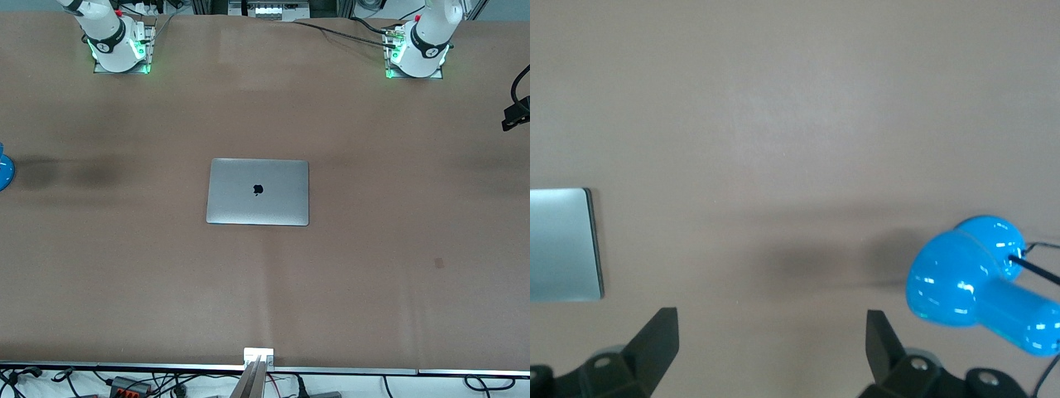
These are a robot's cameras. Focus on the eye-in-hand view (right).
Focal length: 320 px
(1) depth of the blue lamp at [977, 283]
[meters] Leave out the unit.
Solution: 0.327
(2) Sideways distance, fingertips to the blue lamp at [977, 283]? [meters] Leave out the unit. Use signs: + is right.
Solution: 0.198
